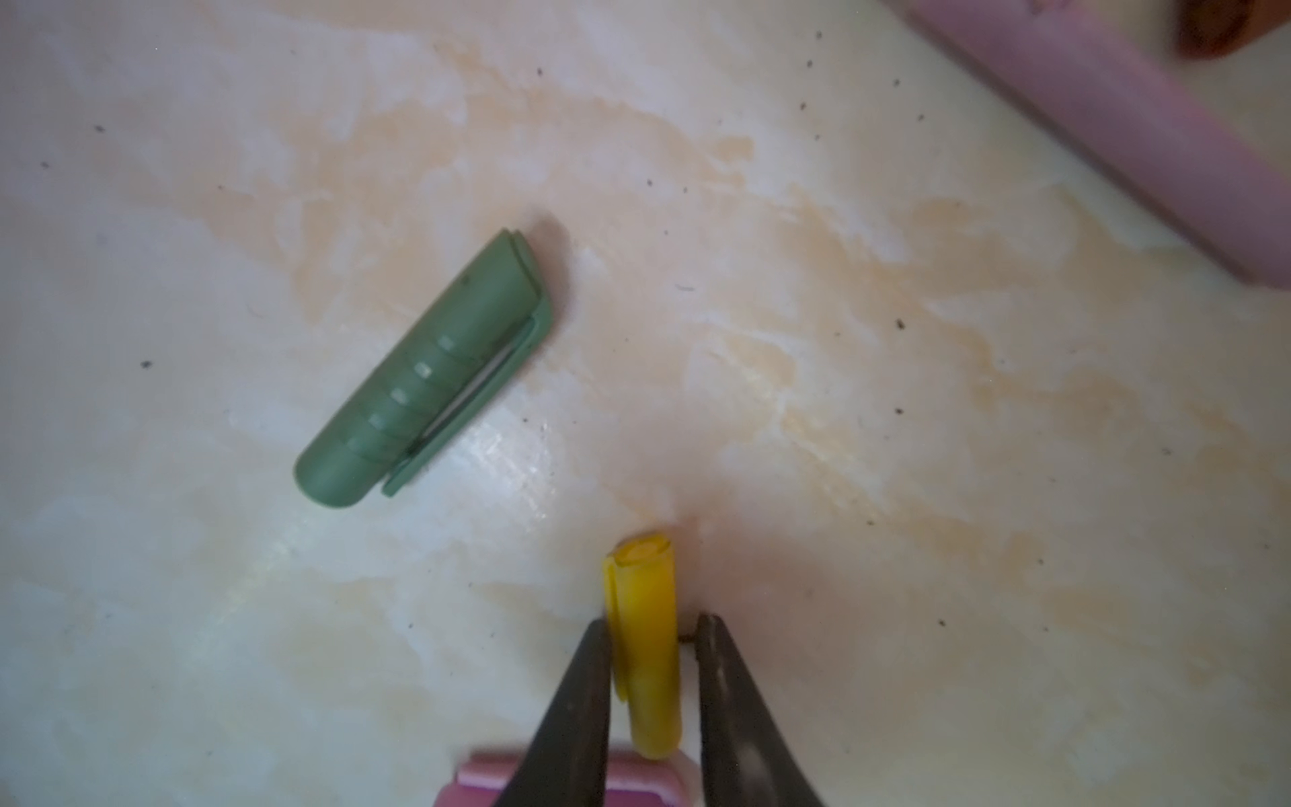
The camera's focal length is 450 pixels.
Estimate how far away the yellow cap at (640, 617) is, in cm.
9.0
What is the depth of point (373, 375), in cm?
8.0
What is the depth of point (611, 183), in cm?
8.1
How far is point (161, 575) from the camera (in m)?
0.10
